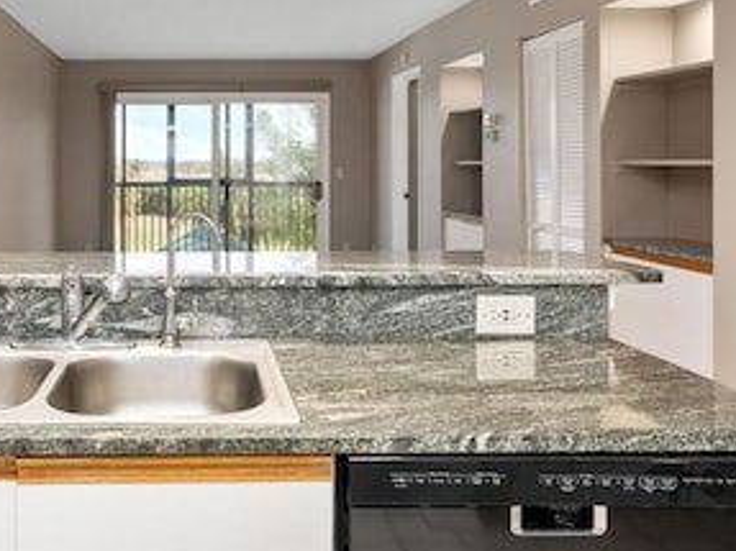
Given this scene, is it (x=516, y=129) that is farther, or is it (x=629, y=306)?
(x=516, y=129)

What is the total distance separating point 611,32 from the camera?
4.27 metres

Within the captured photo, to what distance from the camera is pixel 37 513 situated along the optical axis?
1.40 meters

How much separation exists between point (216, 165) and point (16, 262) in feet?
23.3

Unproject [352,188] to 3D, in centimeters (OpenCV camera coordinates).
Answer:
(-18, -93, 951)

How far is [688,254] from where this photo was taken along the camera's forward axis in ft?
12.8

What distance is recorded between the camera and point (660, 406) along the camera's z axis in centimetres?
171

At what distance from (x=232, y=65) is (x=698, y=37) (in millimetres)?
5639

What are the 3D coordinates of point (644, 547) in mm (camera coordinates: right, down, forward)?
(419, 417, 1556)

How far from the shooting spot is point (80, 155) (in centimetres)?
877

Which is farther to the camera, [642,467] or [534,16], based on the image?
[534,16]

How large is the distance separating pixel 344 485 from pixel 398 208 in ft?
22.7

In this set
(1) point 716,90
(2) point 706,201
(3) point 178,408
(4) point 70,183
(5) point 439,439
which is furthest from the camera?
(4) point 70,183

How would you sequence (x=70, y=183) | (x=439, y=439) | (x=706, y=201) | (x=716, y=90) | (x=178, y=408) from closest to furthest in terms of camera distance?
(x=439, y=439) < (x=178, y=408) < (x=716, y=90) < (x=706, y=201) < (x=70, y=183)

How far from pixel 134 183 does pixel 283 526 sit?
8.06m

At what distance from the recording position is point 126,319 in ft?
6.85

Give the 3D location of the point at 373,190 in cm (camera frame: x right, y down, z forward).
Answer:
(3, -90, 945)

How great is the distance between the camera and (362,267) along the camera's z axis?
222cm

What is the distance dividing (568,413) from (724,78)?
7.89ft

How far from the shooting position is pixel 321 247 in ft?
31.2

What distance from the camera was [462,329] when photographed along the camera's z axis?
2225mm

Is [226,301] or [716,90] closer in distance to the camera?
[226,301]

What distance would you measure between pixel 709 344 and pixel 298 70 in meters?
6.21
